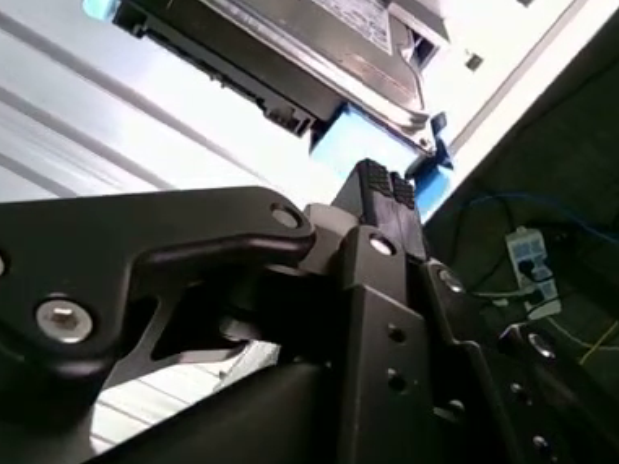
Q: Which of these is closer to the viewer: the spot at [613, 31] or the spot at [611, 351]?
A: spot at [613, 31]
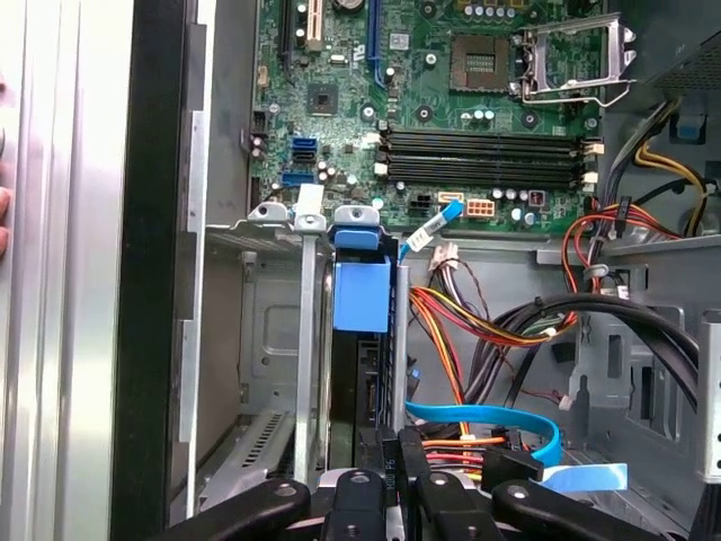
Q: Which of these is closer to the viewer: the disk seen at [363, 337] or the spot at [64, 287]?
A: disk seen at [363, 337]
